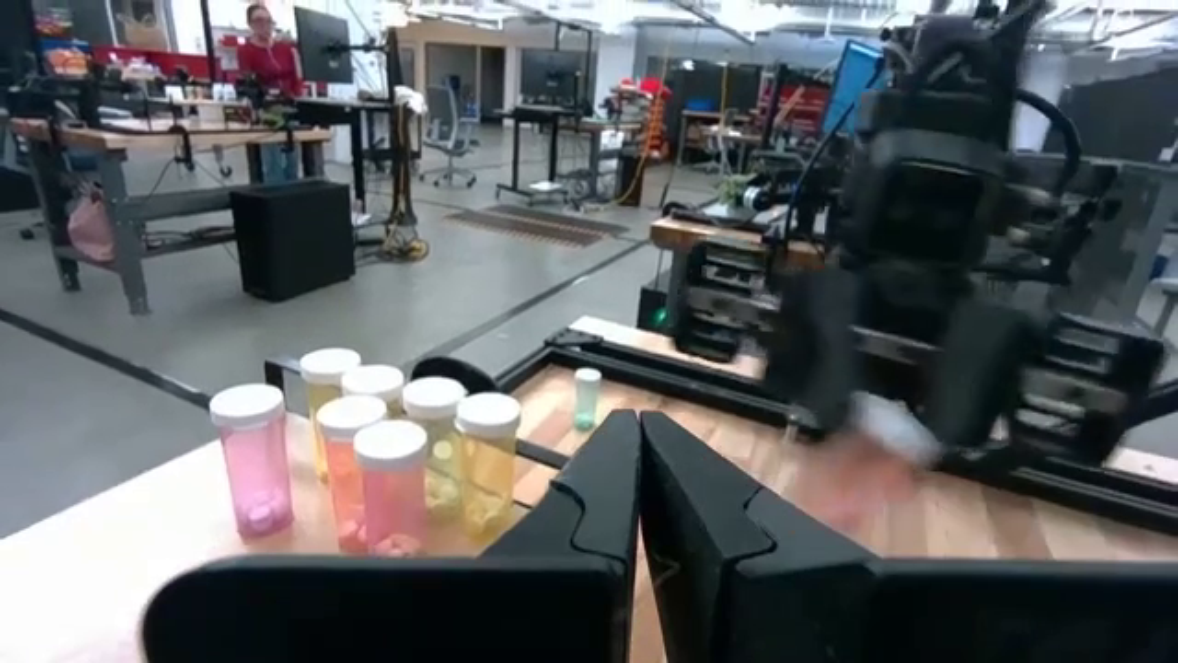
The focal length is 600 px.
Q: If the robot kept only the right half of the image, would the white cap near 391,442 still be visible?
A: no
Q: Which way should a virtual pan shift the view, right or left, so that the white cap near 391,442 drifts toward the edge?
A: right
